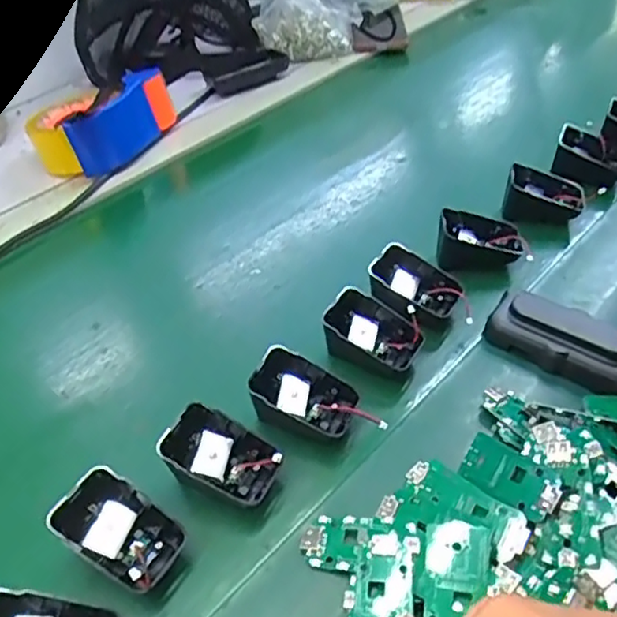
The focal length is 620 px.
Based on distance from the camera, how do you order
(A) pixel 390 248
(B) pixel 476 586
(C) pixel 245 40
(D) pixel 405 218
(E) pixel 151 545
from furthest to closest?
(C) pixel 245 40 > (D) pixel 405 218 > (A) pixel 390 248 > (E) pixel 151 545 > (B) pixel 476 586

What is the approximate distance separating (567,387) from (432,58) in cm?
81.2

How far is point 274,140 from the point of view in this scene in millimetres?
830

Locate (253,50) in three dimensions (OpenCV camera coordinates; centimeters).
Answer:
(-7.8, -36.8, 88.8)

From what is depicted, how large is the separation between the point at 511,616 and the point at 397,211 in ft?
1.44

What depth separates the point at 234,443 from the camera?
1.285 ft

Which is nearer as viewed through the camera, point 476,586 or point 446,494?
point 476,586

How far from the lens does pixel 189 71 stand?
863mm

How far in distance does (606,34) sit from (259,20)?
2.269ft

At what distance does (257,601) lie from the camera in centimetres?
33.4

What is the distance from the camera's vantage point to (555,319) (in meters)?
0.43

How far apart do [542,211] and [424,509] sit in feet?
1.06

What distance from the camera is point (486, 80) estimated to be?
0.78 m

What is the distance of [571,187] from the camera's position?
56.6 centimetres

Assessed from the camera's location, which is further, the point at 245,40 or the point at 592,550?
the point at 245,40

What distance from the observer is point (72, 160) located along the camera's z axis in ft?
2.10

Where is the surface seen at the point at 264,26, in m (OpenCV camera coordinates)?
(-0.061, -0.394, 0.870)

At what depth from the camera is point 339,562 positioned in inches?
13.29

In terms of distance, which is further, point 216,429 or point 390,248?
point 390,248

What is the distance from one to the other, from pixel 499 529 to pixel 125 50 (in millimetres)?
780

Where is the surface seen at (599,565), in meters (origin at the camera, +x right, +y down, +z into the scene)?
(0.147, 0.130, 0.314)

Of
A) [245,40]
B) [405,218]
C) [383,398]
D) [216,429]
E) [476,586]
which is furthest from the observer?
[245,40]

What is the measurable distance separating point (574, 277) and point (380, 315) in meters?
0.17
